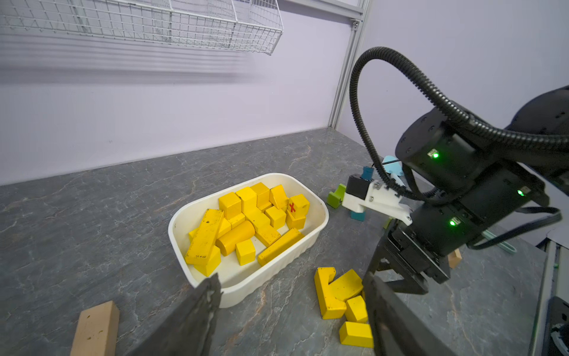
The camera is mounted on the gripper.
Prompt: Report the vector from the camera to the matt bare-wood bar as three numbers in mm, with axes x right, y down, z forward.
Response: (-207, 157, 217)

